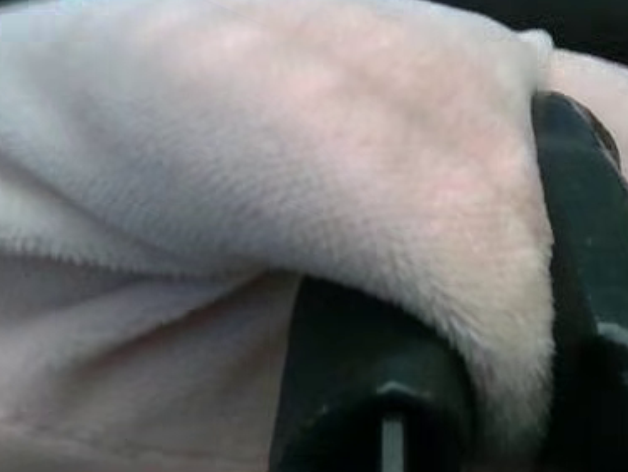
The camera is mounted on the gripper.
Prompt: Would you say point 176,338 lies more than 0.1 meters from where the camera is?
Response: No

